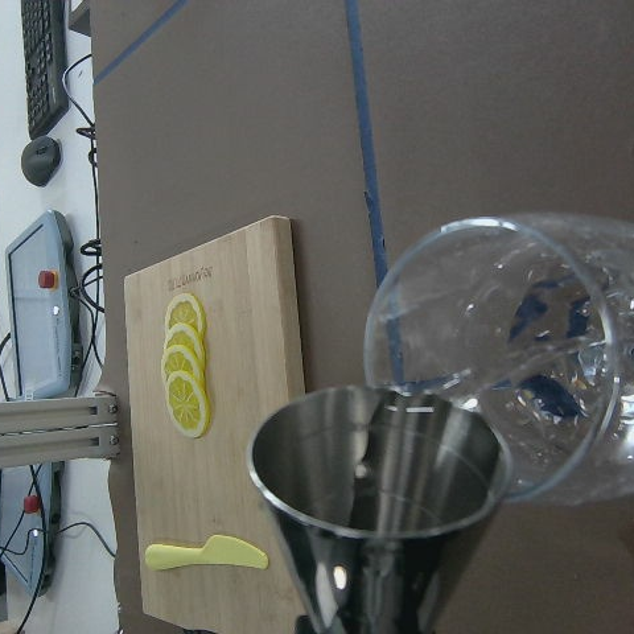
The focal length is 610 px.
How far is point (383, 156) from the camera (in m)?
0.41
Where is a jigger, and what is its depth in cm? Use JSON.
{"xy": [381, 482], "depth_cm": 17.9}
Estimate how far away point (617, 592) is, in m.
0.30
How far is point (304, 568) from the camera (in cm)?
14.9
